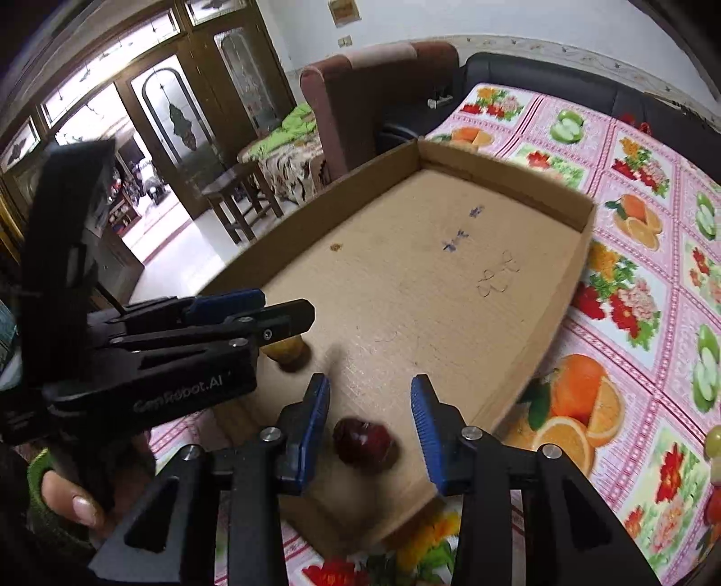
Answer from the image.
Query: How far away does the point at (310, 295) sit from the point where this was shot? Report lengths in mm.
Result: The camera is 211 millimeters from the point at (310, 295).
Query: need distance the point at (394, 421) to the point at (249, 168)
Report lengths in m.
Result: Around 1.896 meters, point to point.
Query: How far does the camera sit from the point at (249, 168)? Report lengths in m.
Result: The depth is 1.547 meters.
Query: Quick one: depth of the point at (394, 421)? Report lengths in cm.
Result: Looks like 14.5 centimeters.
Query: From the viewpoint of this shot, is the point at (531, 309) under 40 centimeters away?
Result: yes
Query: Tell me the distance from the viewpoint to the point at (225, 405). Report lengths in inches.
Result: I'd estimate 6.0 inches.
